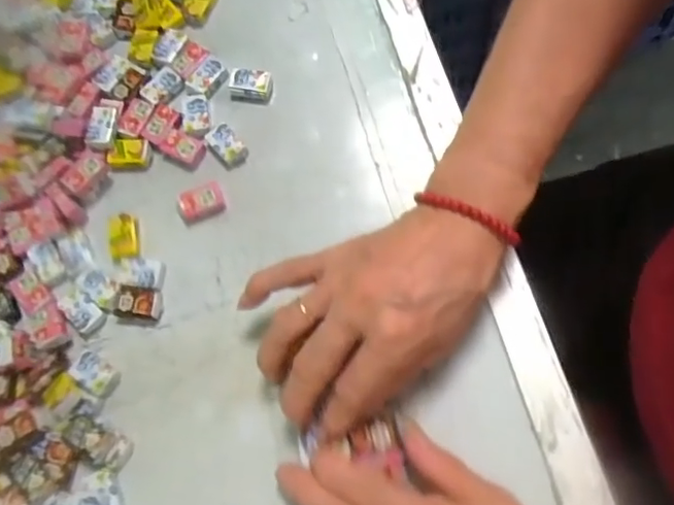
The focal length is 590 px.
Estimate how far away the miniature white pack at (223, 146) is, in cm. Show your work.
Endpoints: (212, 128), (241, 163)
Physical span ≈ 2.9 cm
Span in the image = √((241 - 212)² + (163 - 128)²) = 45 px
Depth = focal length · physical span / span in the image = 590 · 2.9 / 45 = 38.0 cm
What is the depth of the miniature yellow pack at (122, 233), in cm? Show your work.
Endpoints: (124, 213), (124, 258)
Physical span ≈ 2.8 cm
Span in the image = 258 - 213 = 45 px
Depth = focal length · physical span / span in the image = 590 · 2.8 / 45 = 36.7 cm
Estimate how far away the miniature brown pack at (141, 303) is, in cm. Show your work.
Endpoints: (114, 300), (162, 305)
Physical span ≈ 2.9 cm
Span in the image = √((162 - 114)² + (305 - 300)²) = 48 px
Depth = focal length · physical span / span in the image = 590 · 2.9 / 48 = 35.6 cm
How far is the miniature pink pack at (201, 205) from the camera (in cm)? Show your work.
Endpoints: (178, 210), (223, 194)
Physical span ≈ 2.9 cm
Span in the image = √((223 - 178)² + (210 - 194)²) = 48 px
Depth = focal length · physical span / span in the image = 590 · 2.9 / 48 = 35.6 cm
